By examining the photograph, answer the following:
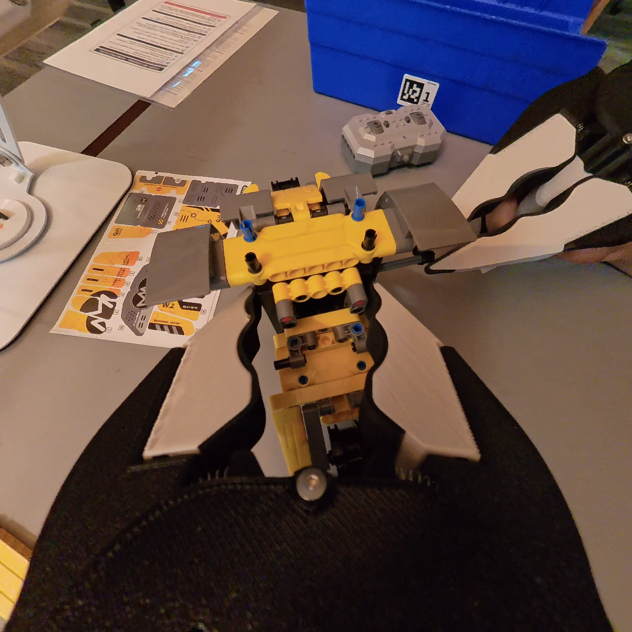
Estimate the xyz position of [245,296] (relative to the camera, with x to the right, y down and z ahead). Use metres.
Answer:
(-0.031, -0.009, 0.118)

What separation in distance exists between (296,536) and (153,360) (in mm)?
211

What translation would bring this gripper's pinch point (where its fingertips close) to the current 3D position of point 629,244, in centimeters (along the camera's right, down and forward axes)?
(20.4, -3.2, 2.0)

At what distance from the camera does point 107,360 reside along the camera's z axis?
213mm

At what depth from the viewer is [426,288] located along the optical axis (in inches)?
9.60

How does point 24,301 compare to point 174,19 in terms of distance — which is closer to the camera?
point 24,301

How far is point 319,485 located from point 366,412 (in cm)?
2.7

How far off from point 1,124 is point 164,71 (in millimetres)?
225

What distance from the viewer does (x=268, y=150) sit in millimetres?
309

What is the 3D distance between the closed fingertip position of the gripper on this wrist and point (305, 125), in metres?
0.28

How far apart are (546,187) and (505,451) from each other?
17.9 cm

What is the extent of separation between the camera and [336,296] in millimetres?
135

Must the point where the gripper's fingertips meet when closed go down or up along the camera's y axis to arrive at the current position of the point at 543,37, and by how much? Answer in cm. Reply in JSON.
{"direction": "up", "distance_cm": 22.3}

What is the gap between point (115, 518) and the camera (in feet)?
0.17

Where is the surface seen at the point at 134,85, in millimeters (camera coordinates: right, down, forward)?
(-239, -303, 349)

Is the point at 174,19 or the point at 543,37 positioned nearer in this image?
the point at 543,37

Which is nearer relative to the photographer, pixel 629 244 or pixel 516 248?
pixel 516 248

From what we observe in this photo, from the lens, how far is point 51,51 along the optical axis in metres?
1.66

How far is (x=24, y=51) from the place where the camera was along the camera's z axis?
1656mm

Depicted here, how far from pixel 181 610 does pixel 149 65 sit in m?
0.55

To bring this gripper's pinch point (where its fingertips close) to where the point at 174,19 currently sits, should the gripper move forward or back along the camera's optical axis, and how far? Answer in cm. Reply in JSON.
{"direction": "forward", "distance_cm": 26.2}

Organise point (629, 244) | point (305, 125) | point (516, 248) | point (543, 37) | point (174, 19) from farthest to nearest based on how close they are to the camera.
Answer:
point (174, 19) > point (305, 125) > point (543, 37) > point (629, 244) > point (516, 248)

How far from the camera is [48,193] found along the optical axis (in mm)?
272

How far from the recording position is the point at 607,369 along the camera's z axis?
217 millimetres

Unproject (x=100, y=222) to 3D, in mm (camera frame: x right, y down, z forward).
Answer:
(-212, -92, 261)

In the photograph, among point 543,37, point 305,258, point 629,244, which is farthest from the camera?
point 543,37

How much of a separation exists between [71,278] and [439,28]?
41.1cm
